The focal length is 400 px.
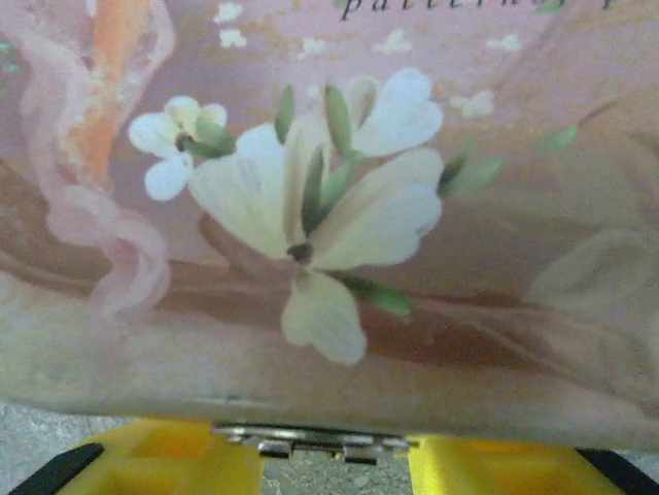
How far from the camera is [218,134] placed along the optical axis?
5.9cm

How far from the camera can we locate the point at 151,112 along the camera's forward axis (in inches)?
2.37

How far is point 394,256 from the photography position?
5.6cm

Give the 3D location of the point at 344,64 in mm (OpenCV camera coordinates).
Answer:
(2, -27, 59)

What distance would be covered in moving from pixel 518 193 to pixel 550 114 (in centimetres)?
1.2

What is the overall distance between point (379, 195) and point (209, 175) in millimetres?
24

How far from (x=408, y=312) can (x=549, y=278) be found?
2.0 centimetres

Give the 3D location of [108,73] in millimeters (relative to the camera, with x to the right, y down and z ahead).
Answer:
(-35, -27, 62)

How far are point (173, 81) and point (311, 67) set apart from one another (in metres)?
0.02

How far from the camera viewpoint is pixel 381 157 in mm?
58

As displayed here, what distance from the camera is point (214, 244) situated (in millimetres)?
57

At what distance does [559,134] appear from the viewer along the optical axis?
5.6 centimetres

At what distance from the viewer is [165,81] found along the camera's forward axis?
0.06m

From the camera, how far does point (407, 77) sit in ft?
0.19

